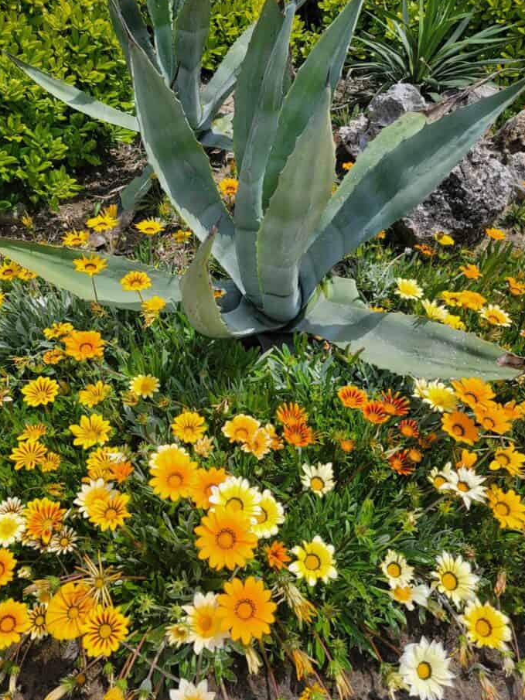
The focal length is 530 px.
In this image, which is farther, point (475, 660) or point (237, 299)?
point (237, 299)

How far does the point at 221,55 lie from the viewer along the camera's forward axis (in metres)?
3.79

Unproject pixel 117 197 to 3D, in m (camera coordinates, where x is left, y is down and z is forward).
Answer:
(0.85, -0.89, 3.11)

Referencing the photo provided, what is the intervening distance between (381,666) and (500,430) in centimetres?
61

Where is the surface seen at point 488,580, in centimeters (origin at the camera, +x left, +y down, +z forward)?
(-58, 59, 138)

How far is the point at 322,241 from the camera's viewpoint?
70.6 inches

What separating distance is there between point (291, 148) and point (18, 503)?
1.24 meters

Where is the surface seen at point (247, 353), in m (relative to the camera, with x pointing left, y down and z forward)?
(0.05, 0.01, 1.76)

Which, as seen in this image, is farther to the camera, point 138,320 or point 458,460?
point 138,320

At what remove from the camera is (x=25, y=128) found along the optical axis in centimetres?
274

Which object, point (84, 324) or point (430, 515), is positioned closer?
point (430, 515)

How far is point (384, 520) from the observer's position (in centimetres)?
140

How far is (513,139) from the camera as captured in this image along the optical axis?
3.26 meters

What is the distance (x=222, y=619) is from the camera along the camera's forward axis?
1.06 meters

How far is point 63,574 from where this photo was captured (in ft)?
4.39

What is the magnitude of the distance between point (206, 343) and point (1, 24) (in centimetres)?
242

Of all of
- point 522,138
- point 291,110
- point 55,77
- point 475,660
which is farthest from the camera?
point 522,138

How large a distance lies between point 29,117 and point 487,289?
8.05 ft

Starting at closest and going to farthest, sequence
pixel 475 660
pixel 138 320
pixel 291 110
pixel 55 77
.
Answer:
1. pixel 475 660
2. pixel 291 110
3. pixel 138 320
4. pixel 55 77

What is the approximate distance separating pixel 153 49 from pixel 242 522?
2799 millimetres

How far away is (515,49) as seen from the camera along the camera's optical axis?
403cm

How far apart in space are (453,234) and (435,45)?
6.69 feet

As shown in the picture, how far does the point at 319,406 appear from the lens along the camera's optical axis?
1.61 metres
